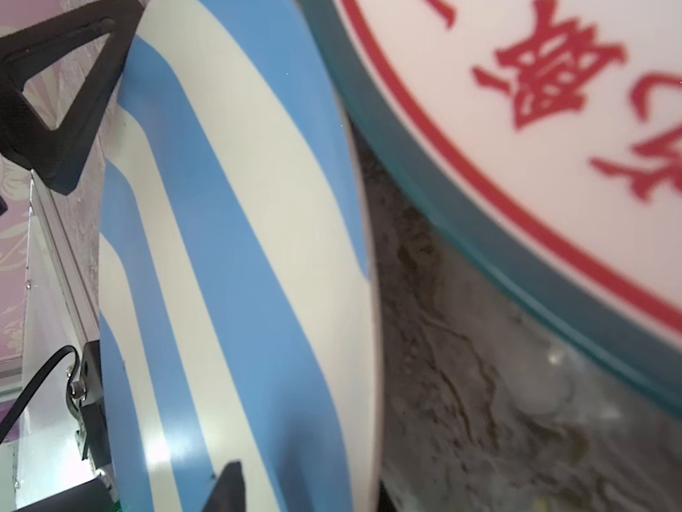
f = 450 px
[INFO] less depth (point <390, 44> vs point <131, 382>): point <390, 44>
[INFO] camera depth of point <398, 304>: 101 mm
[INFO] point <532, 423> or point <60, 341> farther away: point <60, 341>
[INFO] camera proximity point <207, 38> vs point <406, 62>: point <406, 62>
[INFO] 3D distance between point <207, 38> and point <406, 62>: 76 mm
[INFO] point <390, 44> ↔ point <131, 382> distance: 171 mm
